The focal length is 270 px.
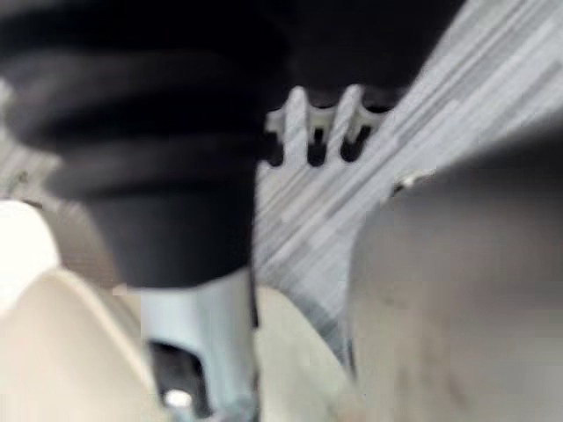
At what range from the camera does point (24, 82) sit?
0.044 metres

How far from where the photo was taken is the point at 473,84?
548mm

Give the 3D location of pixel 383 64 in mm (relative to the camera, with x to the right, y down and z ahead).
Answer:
(32, -46, 77)

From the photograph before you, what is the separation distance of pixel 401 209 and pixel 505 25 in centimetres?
79.3

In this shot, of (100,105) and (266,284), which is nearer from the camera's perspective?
(100,105)

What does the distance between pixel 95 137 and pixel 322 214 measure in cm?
58.4

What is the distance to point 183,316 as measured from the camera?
0.187 feet

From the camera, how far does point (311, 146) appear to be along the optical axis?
0.158m

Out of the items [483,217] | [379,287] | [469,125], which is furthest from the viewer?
[469,125]

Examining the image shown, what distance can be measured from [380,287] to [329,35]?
0.062 m

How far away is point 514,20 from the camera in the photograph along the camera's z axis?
0.545 m

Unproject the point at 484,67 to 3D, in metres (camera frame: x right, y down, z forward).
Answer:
(0.440, -0.323, 0.548)

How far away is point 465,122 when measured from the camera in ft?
1.750

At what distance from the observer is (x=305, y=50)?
0.068 metres

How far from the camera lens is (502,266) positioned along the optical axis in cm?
3.9

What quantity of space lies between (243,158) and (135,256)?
0.100ft

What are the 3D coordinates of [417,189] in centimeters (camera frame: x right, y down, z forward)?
(3.3, -0.7, 6.1)

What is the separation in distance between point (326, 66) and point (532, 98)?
0.660 m

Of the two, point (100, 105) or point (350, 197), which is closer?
point (100, 105)

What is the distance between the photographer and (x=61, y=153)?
0.159 feet

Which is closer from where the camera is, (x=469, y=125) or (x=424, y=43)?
(x=424, y=43)

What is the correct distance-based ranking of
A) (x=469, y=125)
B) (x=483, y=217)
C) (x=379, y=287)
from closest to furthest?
(x=483, y=217) → (x=379, y=287) → (x=469, y=125)

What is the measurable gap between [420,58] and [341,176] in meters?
0.555
